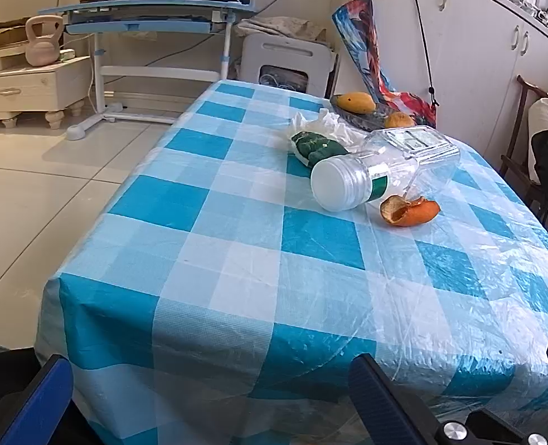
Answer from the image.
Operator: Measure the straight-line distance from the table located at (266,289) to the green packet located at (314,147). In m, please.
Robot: 0.173 meters
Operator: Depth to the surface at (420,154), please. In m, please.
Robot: 0.261 meters
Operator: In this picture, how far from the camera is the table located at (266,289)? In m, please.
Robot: 0.173 meters
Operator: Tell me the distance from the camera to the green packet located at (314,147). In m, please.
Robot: 0.306 meters
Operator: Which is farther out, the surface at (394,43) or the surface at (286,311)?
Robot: the surface at (394,43)
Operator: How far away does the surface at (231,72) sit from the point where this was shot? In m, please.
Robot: 1.349 meters
